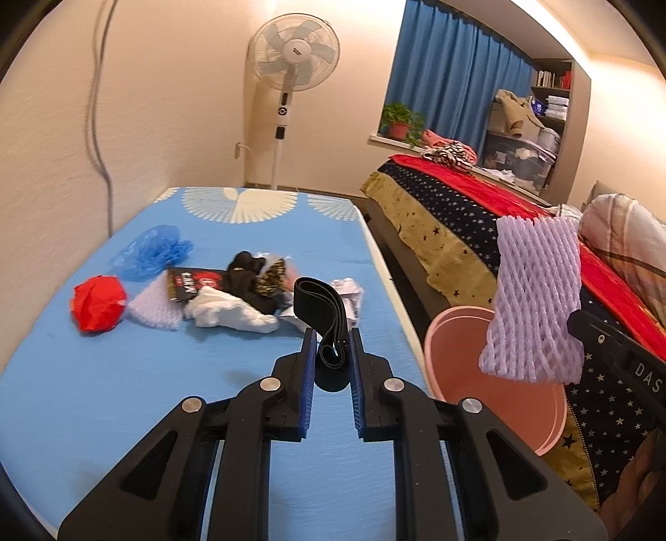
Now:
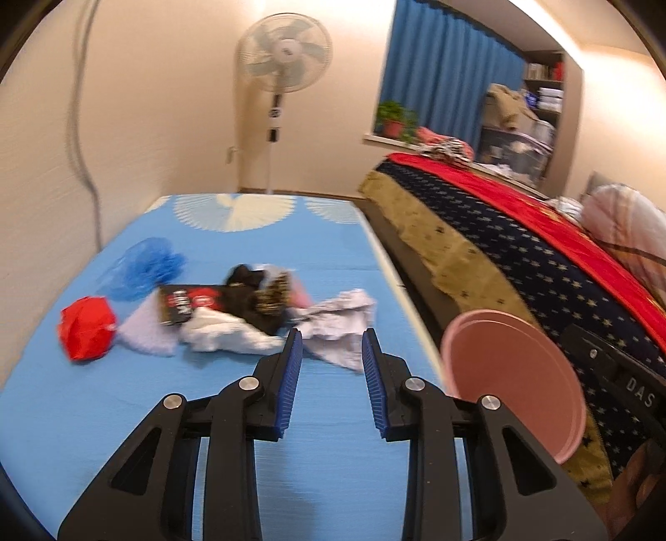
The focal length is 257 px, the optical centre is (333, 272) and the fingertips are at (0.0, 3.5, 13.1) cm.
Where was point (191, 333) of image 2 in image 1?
[195, 308]
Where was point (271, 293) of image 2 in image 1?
[267, 277]
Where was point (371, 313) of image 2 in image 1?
[357, 300]
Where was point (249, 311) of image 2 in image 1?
[249, 292]
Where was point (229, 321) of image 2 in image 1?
[229, 299]
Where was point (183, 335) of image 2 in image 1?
[187, 311]
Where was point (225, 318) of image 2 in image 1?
[226, 297]
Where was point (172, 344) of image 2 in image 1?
[177, 320]
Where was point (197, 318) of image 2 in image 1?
[201, 296]
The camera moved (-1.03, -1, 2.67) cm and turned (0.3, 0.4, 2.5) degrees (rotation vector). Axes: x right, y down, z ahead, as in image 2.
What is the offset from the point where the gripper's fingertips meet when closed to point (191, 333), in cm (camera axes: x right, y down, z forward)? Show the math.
Same point in image 1: (195, 308)
Lens distortion: too large to triangulate
Depth ≈ 18.7 cm
Right of the camera ≈ -11.8 cm
Down from the camera ≈ 5.1 cm
From the fingertips = (right, down, depth) − fingertips = (-11.8, 5.1, 18.7) − (0.0, 3.5, 13.1) = (-11.8, 1.6, 5.6) cm
Between the fingers? no
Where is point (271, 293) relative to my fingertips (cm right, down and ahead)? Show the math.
Same point in image 1: (267, 277)
Lens distortion: small
Corrected for the turn = (267, 277) rotated by (-0.3, -0.4, -2.5) degrees = (265, 281)
Parallax in y = 281 − 293 = -12 px
Pixels from centre = 281 − 272 = 9 px
Depth = (focal length × move down − pixels from centre × move ahead) ÷ parallax = (257 × (-1) − 9 × 2.67) ÷ (-12) = (-257 − 24.03) ÷ (-12) = -281.03 ÷ (-12) = 23.4 cm
Right of the camera = (x − centre x) × depth ÷ focal length = (271 − 333) × 23.4 ÷ 257 = -5.6 cm
Down from the camera = (y − centre y) × depth ÷ focal length = (293 − 272) × 23.4 ÷ 257 = 1.9 cm
From the fingertips = (right, down, depth) − fingertips = (-5.6, 1.9, 23.4) − (0.0, 3.5, 13.1) = (-5.6, -1.6, 10.3) cm
Between the fingers? no
